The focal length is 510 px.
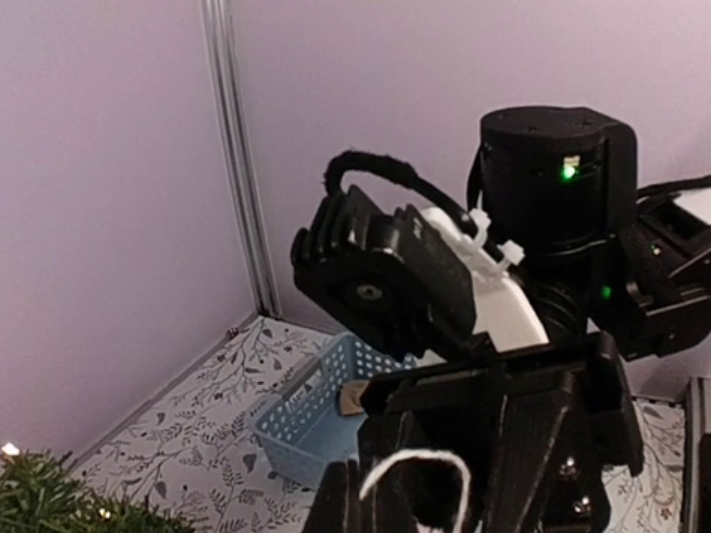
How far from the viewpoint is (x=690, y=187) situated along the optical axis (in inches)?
10.06

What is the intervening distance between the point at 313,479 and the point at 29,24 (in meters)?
0.619

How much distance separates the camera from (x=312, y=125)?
74.1cm

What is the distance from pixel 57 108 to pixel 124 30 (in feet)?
0.486

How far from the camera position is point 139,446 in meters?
0.628

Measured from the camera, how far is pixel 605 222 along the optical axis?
20.9 cm

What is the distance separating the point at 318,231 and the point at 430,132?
0.554 m

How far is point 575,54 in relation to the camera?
0.516 meters

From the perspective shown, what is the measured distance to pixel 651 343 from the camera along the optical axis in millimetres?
221

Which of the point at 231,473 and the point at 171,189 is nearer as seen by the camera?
the point at 231,473

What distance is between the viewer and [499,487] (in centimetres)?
12.9

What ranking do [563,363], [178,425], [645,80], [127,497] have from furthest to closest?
[178,425]
[127,497]
[645,80]
[563,363]

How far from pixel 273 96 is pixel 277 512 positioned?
0.586 meters

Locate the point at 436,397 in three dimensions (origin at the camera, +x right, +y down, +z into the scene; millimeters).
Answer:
(28, 46, 172)

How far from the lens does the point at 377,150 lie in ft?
2.317

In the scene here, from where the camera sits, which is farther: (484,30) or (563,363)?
(484,30)

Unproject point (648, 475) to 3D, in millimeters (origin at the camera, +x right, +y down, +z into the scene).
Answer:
(341, 252, 500)

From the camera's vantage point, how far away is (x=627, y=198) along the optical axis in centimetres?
21.0

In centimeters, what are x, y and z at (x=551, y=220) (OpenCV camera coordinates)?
(8.1, -1.8, 20.1)

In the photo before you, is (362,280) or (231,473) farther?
(231,473)

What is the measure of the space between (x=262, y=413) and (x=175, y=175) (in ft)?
1.247

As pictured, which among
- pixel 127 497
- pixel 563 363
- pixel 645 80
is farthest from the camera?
pixel 127 497

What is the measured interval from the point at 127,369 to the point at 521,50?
0.687 meters
